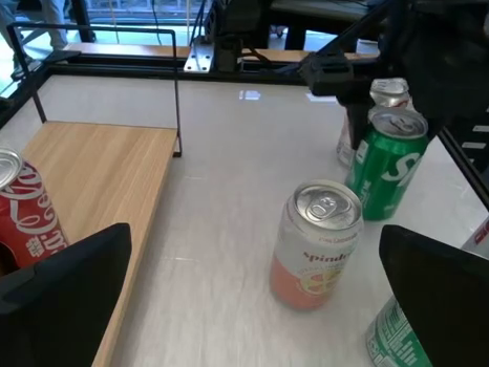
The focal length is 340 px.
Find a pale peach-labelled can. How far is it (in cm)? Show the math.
Pixel: (316, 244)
Endpoints: (278, 231), (348, 258)
Size in pixels = √((348 - 278)² + (258 - 231)²) = 75 px
True size ≈ 5.9 cm
Distance = focal length · true size / size in pixels = 340 · 5.9 / 75 = 26.7 cm
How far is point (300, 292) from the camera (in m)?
0.305
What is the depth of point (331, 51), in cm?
30.8
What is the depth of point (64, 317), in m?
0.072
